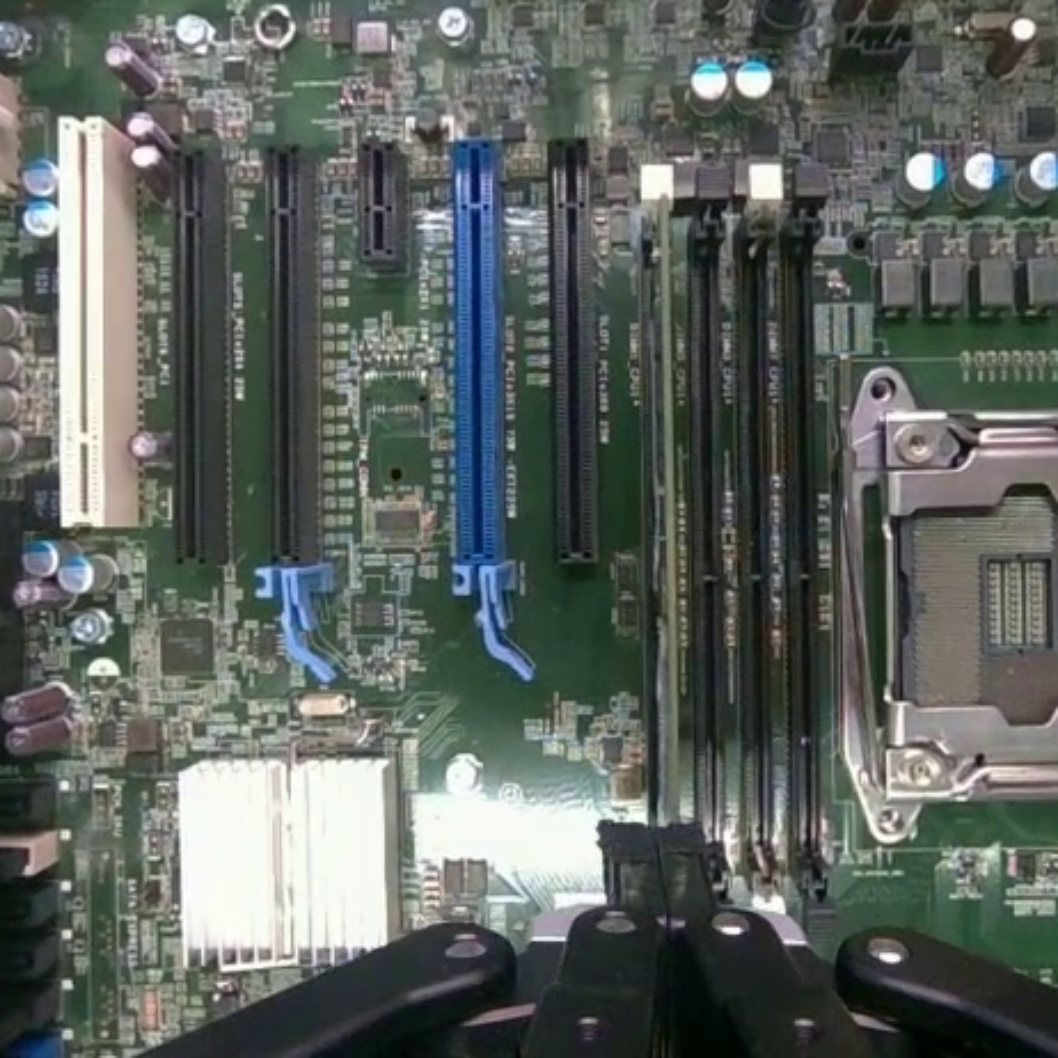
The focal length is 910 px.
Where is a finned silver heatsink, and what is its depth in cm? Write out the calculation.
Location: (289, 855)
Edges: (180, 866), (405, 860)
Size in pixels = sqrt((405 - 180)^2 + (866 - 860)^2) = 225 px
Real size: about 4.7 cm
Distance from the camera = focal length * real size / size in pixels = 910 * 4.7 / 225 = 19.0 cm
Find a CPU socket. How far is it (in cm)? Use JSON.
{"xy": [1027, 610], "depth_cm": 19.4}
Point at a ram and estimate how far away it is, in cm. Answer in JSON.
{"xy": [669, 484], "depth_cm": 19.5}
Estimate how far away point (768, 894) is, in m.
0.186
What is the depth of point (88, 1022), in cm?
19.9
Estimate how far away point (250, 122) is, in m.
0.200
